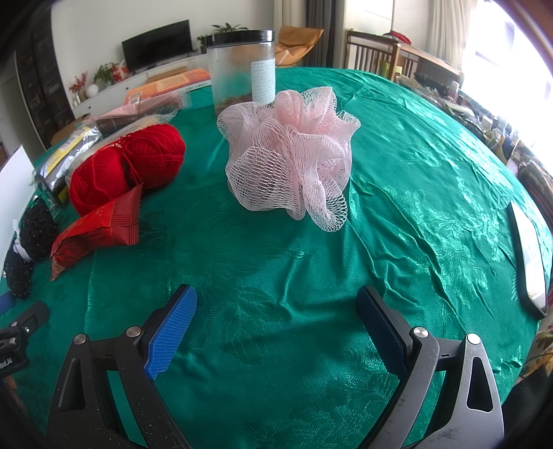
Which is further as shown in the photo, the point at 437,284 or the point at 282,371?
the point at 437,284

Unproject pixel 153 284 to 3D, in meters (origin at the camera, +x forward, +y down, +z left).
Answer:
(0.116, 0.035, 0.076)

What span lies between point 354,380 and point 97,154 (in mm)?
227

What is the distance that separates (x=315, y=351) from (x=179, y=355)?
7.2cm

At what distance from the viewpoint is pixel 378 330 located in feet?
0.26

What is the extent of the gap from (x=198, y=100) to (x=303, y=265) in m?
0.34

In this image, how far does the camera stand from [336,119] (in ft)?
0.39

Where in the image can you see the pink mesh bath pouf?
[290,152]

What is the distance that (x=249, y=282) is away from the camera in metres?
0.12

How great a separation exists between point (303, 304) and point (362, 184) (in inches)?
4.44

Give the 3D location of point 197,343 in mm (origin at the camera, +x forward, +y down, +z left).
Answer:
(96, 61, 41)

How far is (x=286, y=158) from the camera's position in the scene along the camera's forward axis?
0.357ft

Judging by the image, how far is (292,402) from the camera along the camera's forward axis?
0.254 feet

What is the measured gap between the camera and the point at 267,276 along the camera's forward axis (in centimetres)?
12.0

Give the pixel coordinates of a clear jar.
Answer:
(241, 65)

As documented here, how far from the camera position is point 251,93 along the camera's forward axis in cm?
20.9

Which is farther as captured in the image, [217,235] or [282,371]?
[217,235]

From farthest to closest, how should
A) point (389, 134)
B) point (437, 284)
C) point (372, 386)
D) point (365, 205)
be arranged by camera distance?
1. point (389, 134)
2. point (365, 205)
3. point (437, 284)
4. point (372, 386)

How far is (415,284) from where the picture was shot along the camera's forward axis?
110 mm
